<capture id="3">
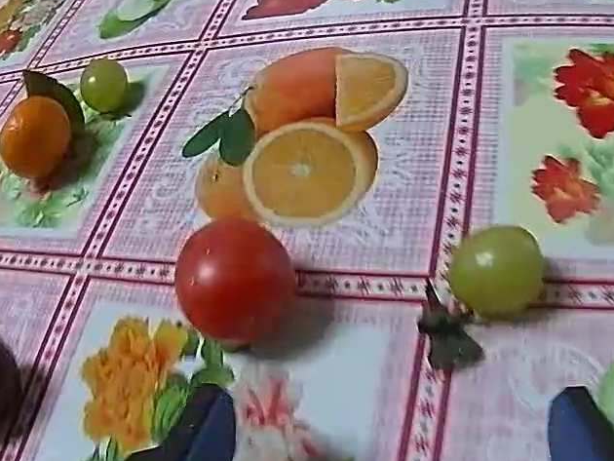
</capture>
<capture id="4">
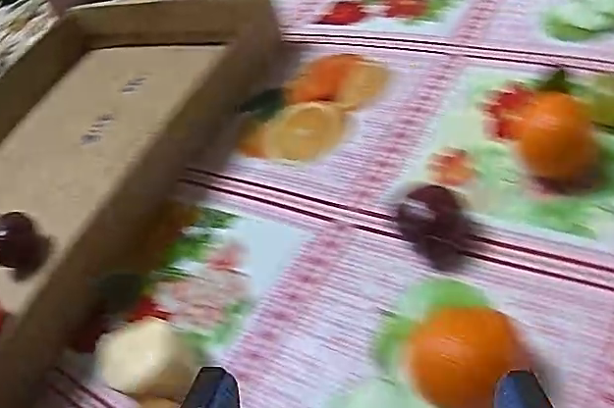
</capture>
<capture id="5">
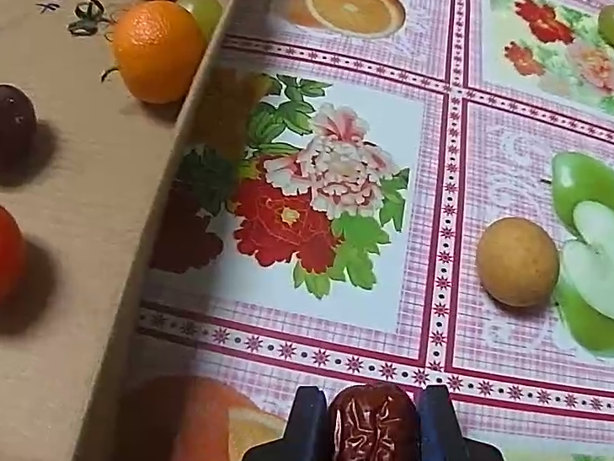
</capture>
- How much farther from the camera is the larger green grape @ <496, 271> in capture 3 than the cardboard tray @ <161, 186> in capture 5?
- 2.8 cm
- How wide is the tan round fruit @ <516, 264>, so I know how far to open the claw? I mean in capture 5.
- 2.5 cm
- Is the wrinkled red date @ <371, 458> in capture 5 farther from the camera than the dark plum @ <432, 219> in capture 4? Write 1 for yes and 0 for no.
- 0
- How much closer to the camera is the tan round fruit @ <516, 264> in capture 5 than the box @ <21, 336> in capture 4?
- 6.6 cm
